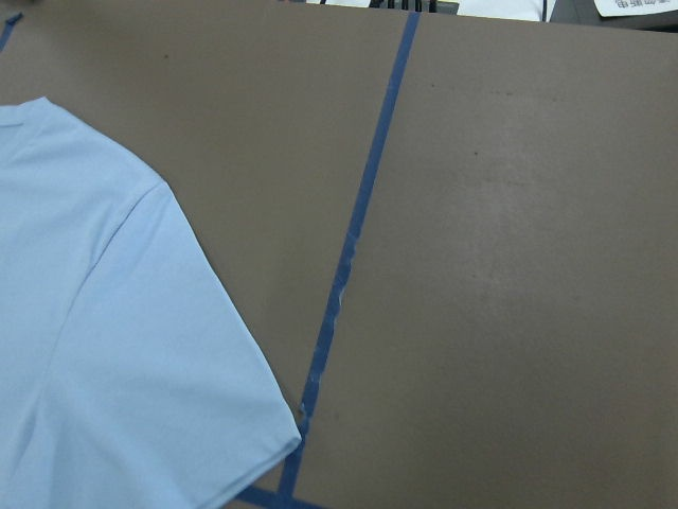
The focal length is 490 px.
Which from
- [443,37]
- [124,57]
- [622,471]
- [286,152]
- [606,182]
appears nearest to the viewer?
[622,471]

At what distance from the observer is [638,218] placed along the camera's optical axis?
31.0cm

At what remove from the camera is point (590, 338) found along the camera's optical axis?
28.3 centimetres

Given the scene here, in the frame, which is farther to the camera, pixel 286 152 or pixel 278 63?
pixel 278 63

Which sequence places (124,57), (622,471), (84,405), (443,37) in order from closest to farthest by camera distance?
(622,471) < (84,405) < (443,37) < (124,57)

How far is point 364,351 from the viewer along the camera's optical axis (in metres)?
0.296

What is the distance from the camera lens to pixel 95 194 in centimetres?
36.8

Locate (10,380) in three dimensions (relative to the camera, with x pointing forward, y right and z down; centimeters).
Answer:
(31.2, -21.2, 8.1)

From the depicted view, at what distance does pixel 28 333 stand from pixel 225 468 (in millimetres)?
166

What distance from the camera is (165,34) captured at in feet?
1.428

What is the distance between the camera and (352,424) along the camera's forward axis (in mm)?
280

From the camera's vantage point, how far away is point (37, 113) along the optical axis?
41.2 cm

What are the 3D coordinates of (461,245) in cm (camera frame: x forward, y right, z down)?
(31.7, 7.8, -0.5)

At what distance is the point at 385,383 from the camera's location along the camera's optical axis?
11.30 inches

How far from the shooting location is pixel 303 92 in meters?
0.388

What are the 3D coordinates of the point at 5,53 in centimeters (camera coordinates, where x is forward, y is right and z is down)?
(45.1, -31.0, -18.5)

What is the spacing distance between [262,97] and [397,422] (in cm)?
26.5

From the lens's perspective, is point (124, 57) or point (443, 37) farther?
point (124, 57)

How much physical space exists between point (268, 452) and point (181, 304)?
0.365ft

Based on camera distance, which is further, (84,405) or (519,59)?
(519,59)

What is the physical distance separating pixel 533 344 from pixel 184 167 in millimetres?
273

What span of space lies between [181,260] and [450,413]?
0.201 metres

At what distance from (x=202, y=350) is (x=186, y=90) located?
0.724 feet
